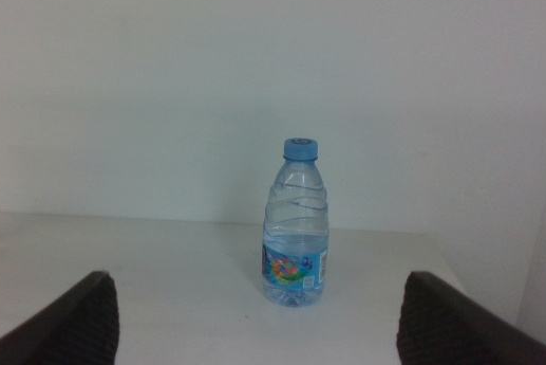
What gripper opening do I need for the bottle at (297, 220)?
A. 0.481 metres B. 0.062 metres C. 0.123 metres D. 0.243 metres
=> B
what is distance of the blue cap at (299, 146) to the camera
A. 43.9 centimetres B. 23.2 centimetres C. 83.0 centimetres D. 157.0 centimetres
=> A
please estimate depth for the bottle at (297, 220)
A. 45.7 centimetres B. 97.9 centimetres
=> A
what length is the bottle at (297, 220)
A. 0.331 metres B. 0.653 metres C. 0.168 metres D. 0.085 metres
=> C
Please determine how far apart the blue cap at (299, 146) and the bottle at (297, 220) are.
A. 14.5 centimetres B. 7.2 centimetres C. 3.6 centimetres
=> B
